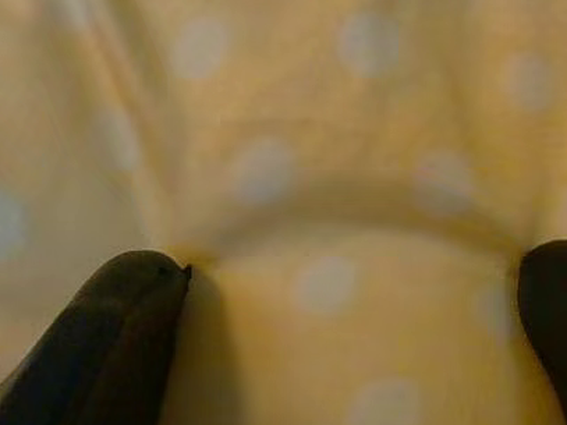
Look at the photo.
The dotted yellow fabric at pixel (337, 358) appears at a camera distance of 0.095 metres.
The distance from the camera to the spot at pixel (457, 29) is 0.107 metres.
The distance from the camera to the spot at pixel (184, 308) is 0.103 metres.
From where the picture was taken, the spot at pixel (375, 205) is about 0.101 metres away.
Relative to the camera, the spot at pixel (224, 304) sits at a depth of 0.103 metres.
In this photo, of the spot at pixel (141, 127) and the spot at pixel (102, 346), the one closer to the camera is the spot at pixel (102, 346).
Relative to the camera, the spot at pixel (318, 238) sits at a depth of 0.103 metres.
